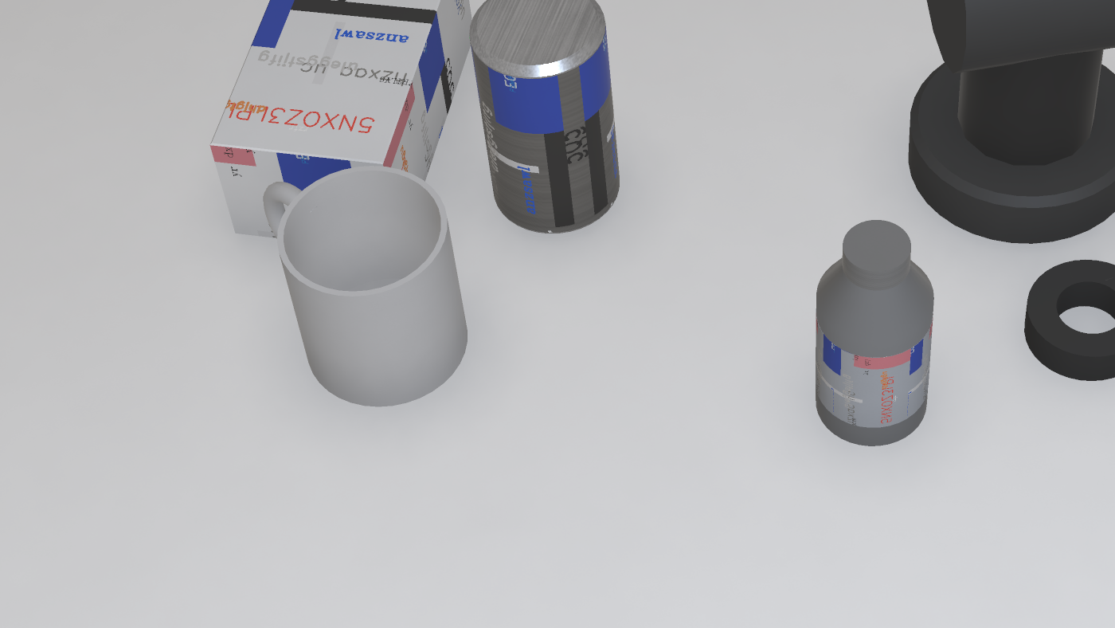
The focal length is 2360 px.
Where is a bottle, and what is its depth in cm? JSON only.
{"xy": [873, 338], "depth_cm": 105.2}
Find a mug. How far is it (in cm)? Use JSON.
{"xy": [368, 252], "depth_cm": 118.1}
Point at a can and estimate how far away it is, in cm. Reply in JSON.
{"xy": [546, 111], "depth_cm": 113.8}
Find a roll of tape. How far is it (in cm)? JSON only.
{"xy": [1062, 339], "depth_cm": 112.1}
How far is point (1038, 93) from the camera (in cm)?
113.0
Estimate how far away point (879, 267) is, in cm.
103.3
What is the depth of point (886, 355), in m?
1.060
